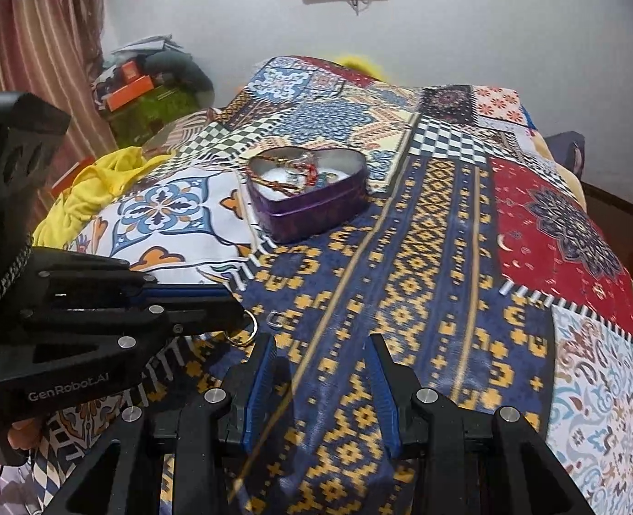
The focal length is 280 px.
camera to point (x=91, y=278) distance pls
107 mm

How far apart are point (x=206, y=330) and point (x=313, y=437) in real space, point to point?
71 mm

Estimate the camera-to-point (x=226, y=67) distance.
1337 mm

